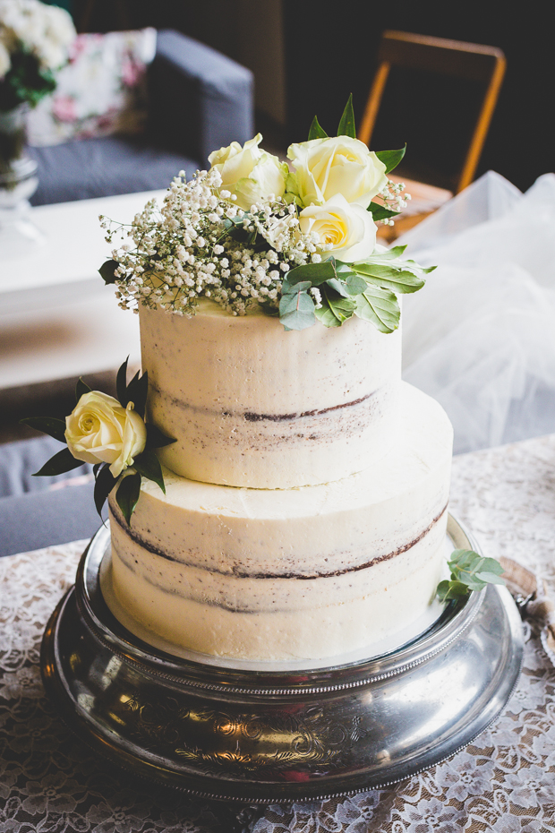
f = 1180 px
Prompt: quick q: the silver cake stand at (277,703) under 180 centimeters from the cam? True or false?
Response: true

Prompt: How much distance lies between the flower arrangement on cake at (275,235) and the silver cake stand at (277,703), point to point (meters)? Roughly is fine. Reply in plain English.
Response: Going straight from the flower arrangement on cake at (275,235) to the silver cake stand at (277,703) covers 0.30 meters.

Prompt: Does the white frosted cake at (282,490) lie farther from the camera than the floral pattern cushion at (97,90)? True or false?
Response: false

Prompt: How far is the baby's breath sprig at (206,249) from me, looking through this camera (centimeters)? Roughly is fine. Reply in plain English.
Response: The depth of the baby's breath sprig at (206,249) is 75 centimeters.

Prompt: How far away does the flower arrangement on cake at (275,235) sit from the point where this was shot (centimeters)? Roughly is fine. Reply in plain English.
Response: From where the picture was taken, the flower arrangement on cake at (275,235) is about 74 centimeters away.

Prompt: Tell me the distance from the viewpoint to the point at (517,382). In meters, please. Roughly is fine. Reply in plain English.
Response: Looking through the camera, the point at (517,382) is about 1.39 meters away.

